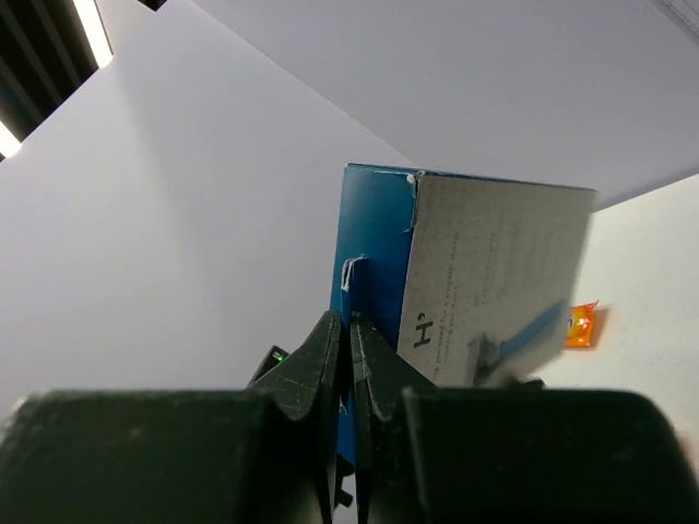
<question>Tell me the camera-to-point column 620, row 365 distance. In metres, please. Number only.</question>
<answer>0.525</answer>
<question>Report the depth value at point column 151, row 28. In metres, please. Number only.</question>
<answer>0.868</answer>
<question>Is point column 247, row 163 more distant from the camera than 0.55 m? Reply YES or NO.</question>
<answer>YES</answer>
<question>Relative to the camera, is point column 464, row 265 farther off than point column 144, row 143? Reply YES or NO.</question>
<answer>NO</answer>
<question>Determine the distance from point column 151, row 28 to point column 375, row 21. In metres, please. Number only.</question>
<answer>0.478</answer>
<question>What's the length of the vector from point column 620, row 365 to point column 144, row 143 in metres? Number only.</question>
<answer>0.861</answer>
